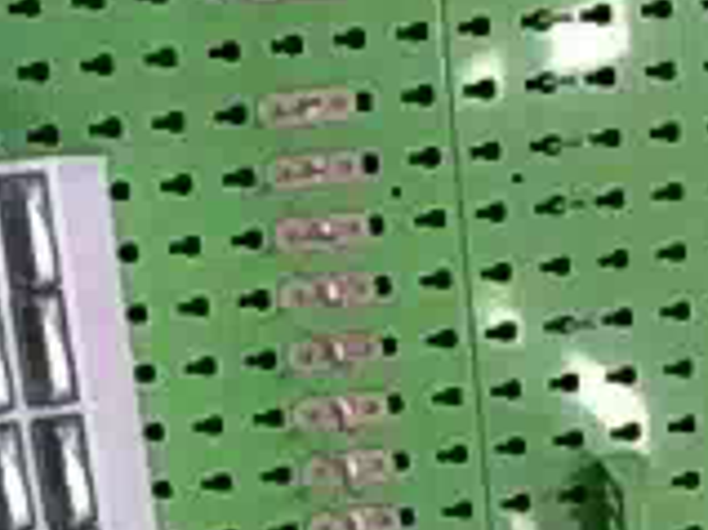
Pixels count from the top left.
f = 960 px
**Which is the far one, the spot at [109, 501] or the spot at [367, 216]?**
The spot at [367, 216].

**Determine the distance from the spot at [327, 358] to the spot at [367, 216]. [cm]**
12.2 centimetres.

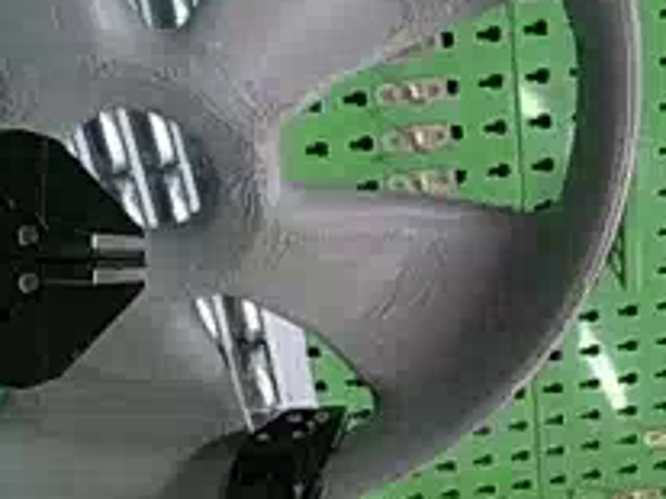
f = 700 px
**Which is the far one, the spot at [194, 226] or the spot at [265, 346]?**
The spot at [265, 346].

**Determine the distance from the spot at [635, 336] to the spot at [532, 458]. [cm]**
22.0 centimetres.

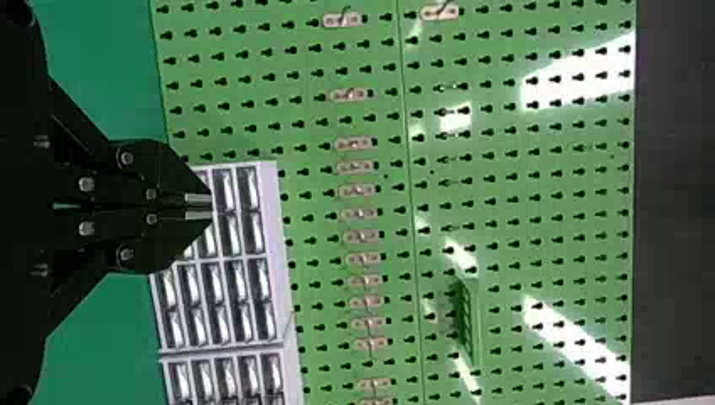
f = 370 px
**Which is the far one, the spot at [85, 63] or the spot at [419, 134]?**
The spot at [419, 134].

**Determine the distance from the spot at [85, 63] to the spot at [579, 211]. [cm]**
95.8 centimetres.

